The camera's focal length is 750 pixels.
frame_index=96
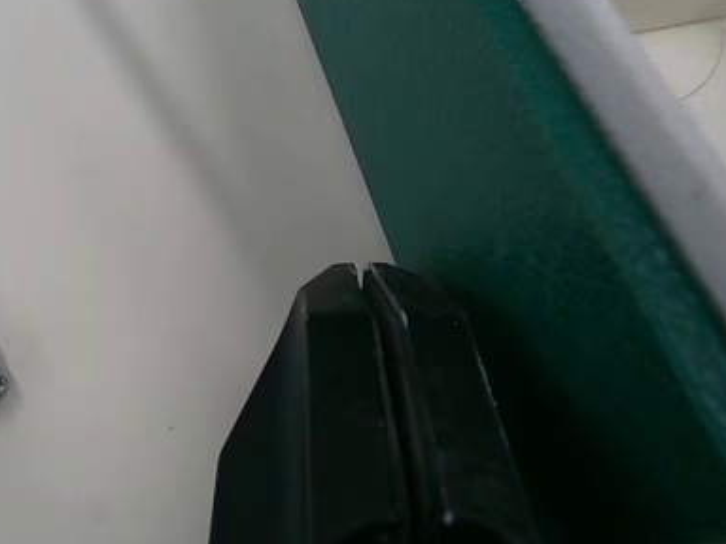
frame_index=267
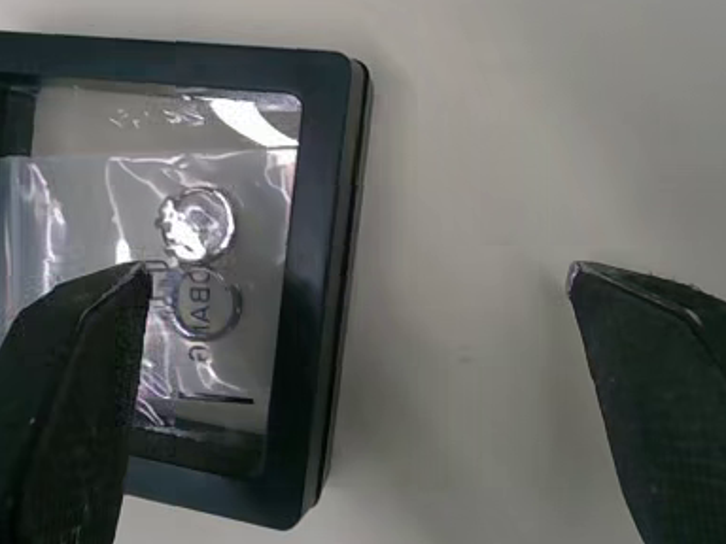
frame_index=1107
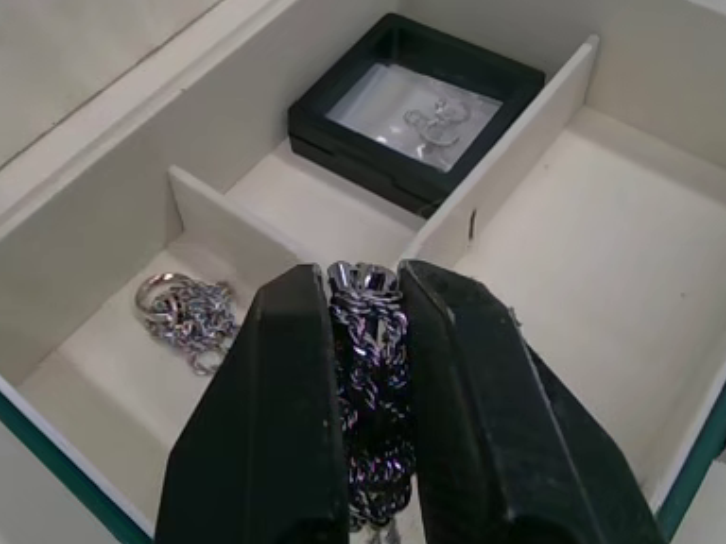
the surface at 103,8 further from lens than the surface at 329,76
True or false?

false

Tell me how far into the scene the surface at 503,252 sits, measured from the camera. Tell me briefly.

Estimated at 0.270 m.

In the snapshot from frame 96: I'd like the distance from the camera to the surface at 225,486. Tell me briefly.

Around 0.065 m.

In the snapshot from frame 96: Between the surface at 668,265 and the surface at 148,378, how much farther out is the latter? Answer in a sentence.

That's about 0.048 m.

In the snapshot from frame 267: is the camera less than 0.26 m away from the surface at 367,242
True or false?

true

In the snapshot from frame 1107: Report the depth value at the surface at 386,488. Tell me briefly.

Depth: 0.090 m.

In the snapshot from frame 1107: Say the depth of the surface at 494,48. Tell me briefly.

Maybe 0.298 m.

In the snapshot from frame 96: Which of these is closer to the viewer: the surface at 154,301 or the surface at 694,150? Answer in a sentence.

It looks like the surface at 694,150 is nearer.

